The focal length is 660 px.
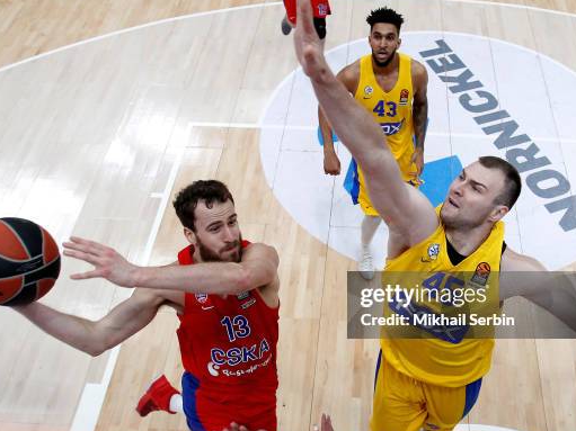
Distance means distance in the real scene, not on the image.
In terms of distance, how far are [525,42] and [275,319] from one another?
5610 mm

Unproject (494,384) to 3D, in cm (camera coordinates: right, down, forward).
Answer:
(135, 111, 433)

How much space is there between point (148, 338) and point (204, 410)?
148cm

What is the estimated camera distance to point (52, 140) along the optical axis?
6.38 metres

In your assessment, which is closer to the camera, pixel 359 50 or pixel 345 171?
pixel 345 171

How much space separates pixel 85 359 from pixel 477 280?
9.55 feet

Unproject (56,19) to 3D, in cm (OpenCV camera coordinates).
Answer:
(-282, -240, 810)

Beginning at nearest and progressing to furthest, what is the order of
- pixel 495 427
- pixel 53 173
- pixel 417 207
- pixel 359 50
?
1. pixel 417 207
2. pixel 495 427
3. pixel 53 173
4. pixel 359 50

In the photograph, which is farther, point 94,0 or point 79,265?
point 94,0

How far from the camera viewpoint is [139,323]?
3030mm

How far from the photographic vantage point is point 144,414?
4090mm

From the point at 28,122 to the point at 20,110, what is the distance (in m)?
0.24

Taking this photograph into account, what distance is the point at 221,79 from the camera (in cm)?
705

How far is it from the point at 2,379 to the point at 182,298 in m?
2.16

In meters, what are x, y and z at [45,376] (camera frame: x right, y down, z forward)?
(-1.64, 1.09, 4.48)

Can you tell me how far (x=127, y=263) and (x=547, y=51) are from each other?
6.30m

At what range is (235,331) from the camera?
309 centimetres

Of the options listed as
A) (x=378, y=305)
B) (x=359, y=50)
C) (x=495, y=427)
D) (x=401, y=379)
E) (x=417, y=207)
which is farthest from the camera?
(x=359, y=50)

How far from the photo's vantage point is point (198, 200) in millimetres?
2997

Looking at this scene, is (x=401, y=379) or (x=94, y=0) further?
(x=94, y=0)

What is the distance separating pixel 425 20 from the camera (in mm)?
7767

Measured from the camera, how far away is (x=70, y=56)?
747 centimetres

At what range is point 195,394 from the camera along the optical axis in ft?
11.0
